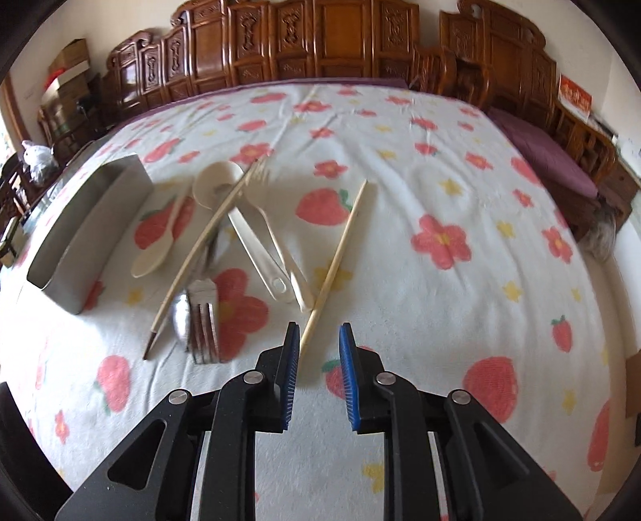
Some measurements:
Estimate the real-world distance between the point at column 262, row 297 and the flowered cloth at column 441, row 180. Answer in millimetres.
219
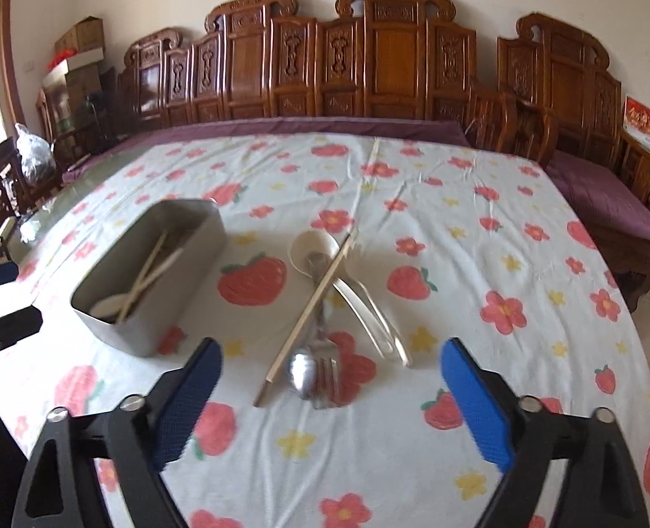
Estimate the real-world distance between the metal spoon at column 302, row 374 and the fork at column 328, row 381. Answer in millimetres.
22
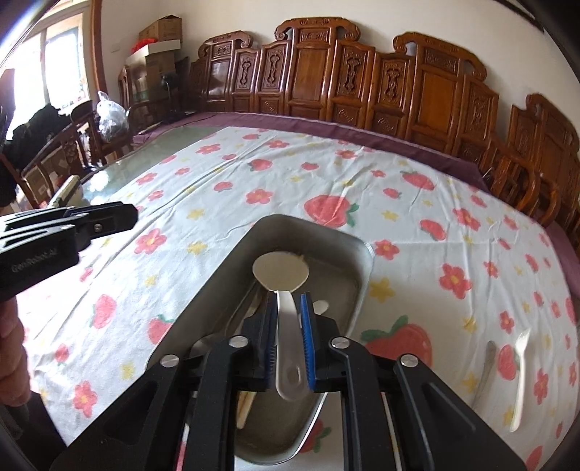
Estimate the real-world distance between the metal tray at column 363, row 268 and the point at column 223, row 198. Answer in millimetres.
249
